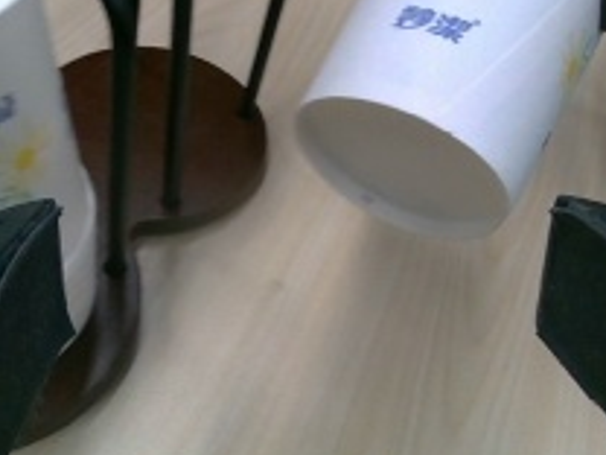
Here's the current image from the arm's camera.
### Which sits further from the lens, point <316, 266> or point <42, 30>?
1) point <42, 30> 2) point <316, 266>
2)

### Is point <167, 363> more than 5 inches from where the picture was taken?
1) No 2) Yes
2)

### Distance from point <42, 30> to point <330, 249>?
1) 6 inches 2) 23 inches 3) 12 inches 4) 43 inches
1)

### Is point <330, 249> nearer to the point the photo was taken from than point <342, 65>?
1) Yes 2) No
2)

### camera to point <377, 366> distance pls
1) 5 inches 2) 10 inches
2)

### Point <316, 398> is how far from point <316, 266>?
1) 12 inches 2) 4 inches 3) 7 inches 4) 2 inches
4)

